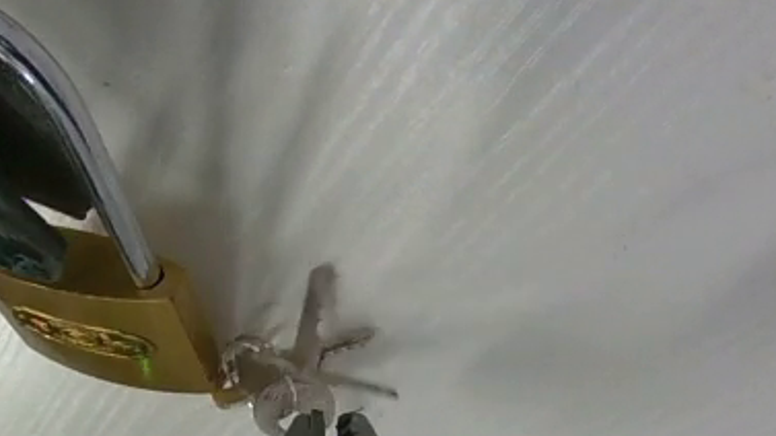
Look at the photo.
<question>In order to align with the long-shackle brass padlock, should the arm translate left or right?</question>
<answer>left</answer>
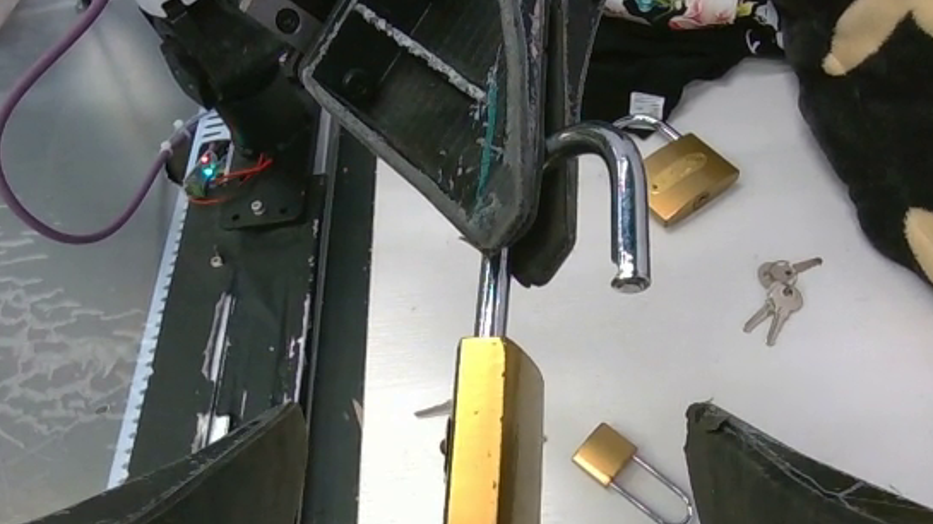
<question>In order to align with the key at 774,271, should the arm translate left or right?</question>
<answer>right</answer>
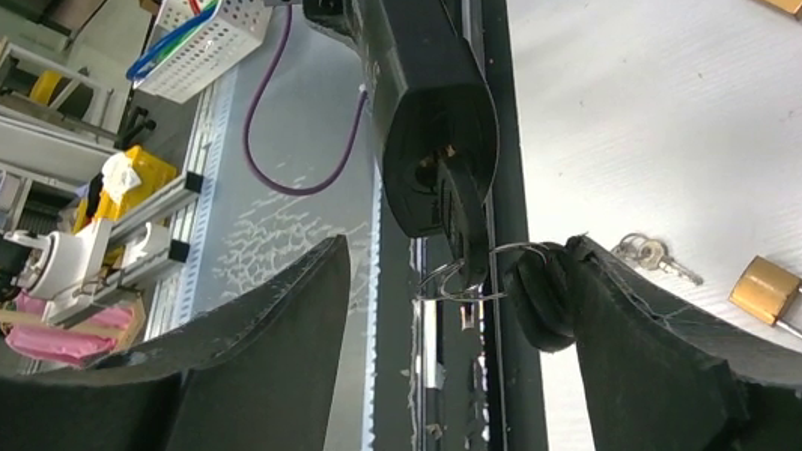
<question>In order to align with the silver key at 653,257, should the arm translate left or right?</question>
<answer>right</answer>
